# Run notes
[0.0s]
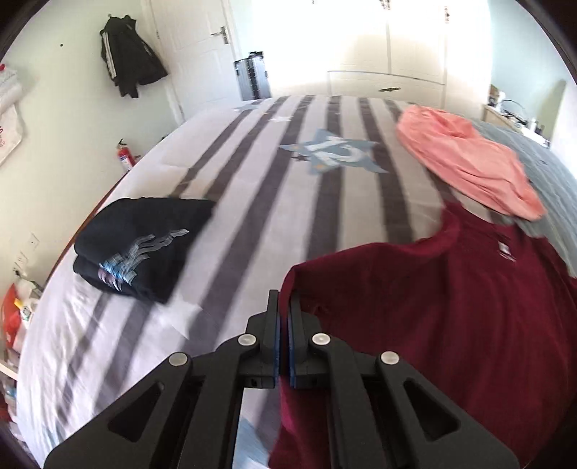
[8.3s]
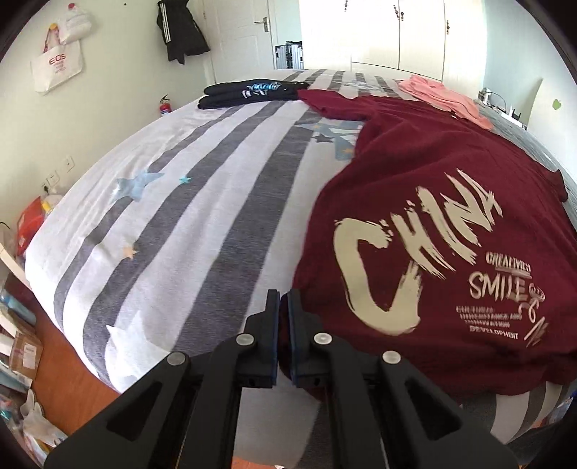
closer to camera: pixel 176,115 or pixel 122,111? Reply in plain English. Going with pixel 176,115.
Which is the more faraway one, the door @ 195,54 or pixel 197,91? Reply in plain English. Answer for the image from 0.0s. Pixel 197,91 is more distant.
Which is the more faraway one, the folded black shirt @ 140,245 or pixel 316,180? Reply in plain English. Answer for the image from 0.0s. Pixel 316,180 is further away.
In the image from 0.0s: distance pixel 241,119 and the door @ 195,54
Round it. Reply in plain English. Close to 1.75 meters.
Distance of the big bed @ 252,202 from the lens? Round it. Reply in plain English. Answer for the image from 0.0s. The big bed @ 252,202 sits about 0.35 meters away.
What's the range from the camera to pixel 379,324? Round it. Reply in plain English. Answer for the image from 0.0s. Depth: 0.15 meters.
